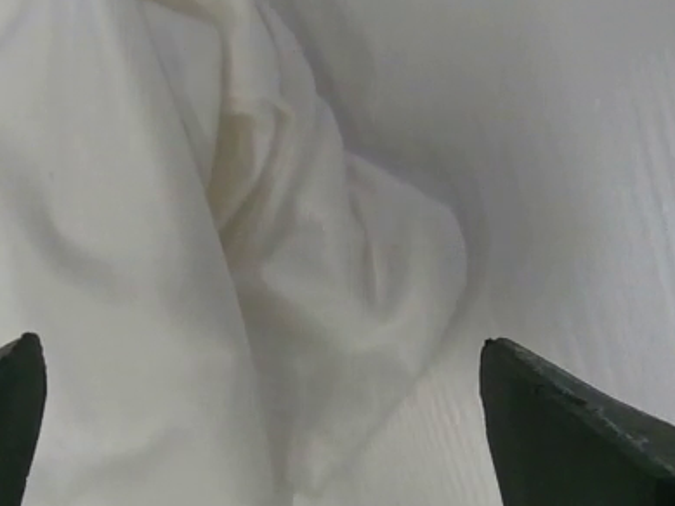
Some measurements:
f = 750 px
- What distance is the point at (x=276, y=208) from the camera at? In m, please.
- From the lens, the point at (x=276, y=208) is about 0.225 metres away.
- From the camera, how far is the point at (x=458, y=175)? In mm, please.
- The point at (x=458, y=175) appears at a camera distance of 210 millimetres.
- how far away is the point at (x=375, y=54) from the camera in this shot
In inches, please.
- The point at (x=375, y=54) has a depth from the camera of 8.3 inches.
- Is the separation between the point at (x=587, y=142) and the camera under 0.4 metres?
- yes
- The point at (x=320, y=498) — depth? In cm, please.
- Looking through the camera, the point at (x=320, y=498) is about 23.4 centimetres away.
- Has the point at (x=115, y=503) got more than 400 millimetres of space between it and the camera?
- no
